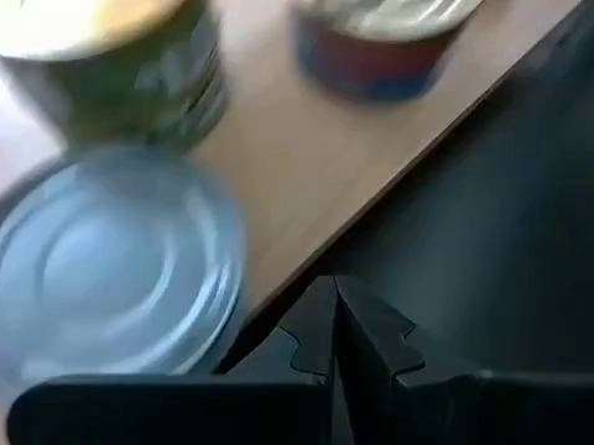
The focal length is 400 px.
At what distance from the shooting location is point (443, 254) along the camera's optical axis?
0.674ft

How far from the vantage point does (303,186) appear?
0.177 metres

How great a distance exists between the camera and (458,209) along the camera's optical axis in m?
0.217

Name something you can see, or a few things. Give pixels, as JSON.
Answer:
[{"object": "silver-topped tin", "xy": [99, 267]}]

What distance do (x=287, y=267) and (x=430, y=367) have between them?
0.339ft

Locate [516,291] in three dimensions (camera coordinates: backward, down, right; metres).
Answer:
(-0.197, 0.034, 0.109)

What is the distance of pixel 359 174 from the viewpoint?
0.179 metres

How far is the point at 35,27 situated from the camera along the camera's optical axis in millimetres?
128

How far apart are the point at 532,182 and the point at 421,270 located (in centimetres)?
8.9

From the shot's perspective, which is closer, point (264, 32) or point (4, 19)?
point (4, 19)

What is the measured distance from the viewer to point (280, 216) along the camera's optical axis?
0.170 meters

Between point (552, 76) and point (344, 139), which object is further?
point (552, 76)

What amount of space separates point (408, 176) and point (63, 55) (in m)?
0.171

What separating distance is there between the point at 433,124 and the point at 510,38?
7.8 centimetres

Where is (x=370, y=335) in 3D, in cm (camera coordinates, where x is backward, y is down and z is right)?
(-7.1, 2.0, 1.3)

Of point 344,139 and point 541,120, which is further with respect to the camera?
point 541,120

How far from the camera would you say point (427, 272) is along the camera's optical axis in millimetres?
201

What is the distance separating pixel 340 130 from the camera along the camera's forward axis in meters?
0.190
